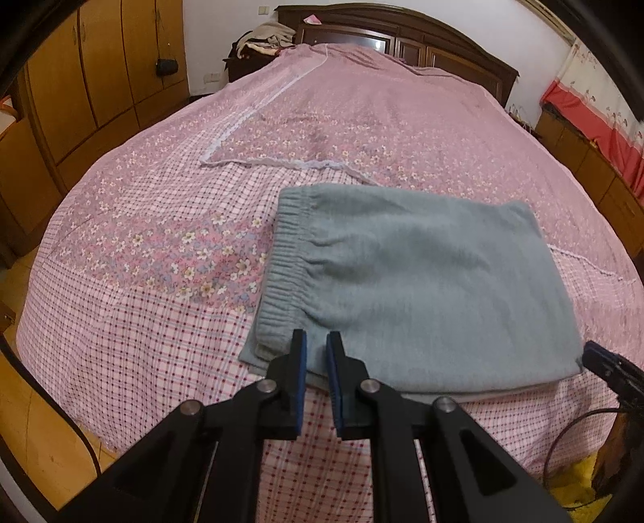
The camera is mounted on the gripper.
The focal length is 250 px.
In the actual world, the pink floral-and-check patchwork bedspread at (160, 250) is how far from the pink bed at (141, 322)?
~0.064m

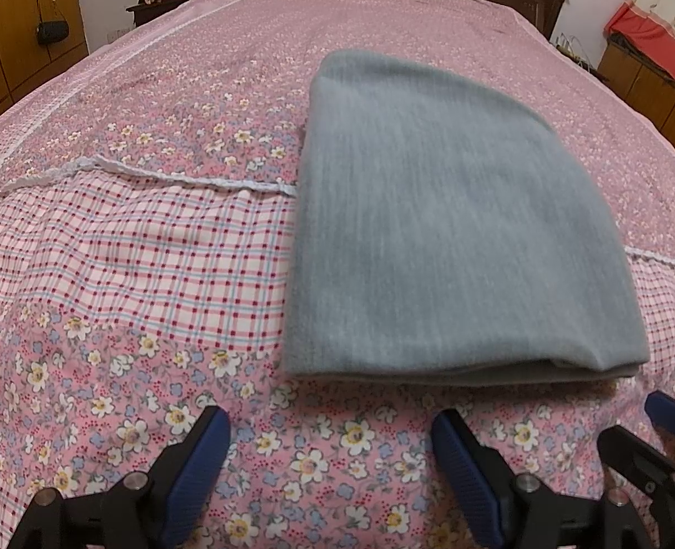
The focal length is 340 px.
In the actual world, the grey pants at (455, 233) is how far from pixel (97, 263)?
~0.159m

